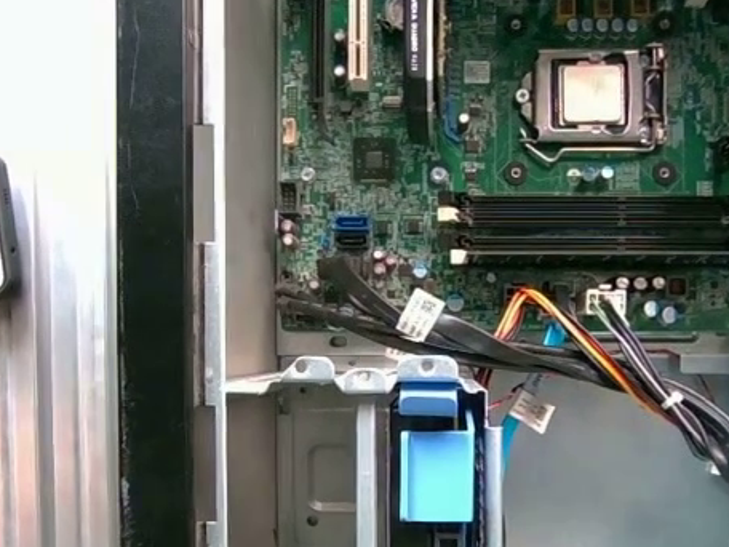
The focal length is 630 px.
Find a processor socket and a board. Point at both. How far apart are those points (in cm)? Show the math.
Processor socket: at (600, 99), depth ≈ 31.2 cm
Board: at (717, 42), depth ≈ 31.6 cm
Gap in the image plane ≈ 6.8 cm
Depth gap = 31.6 − 31.2 = 0.4 cm
Straight-line distance = √(gap in the image plane² + depth gap²) = √(6.8² + 0.4²) = 6.8 cm
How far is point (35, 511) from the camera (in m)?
0.342
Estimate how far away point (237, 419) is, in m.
0.264
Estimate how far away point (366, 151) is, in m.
0.318
